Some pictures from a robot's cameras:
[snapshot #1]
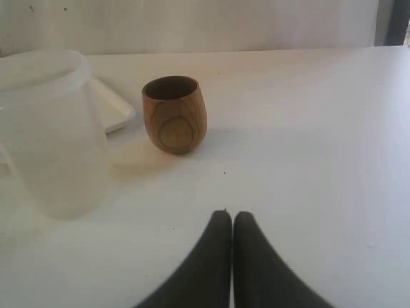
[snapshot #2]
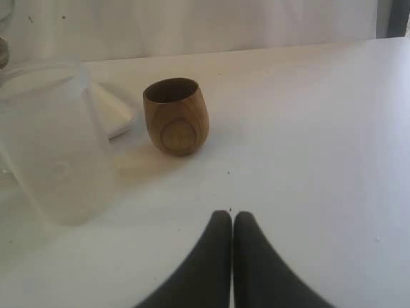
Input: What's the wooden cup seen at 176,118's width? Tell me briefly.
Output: About 7.9 cm.
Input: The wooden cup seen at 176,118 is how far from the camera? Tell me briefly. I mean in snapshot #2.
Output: About 42.3 cm from the camera.
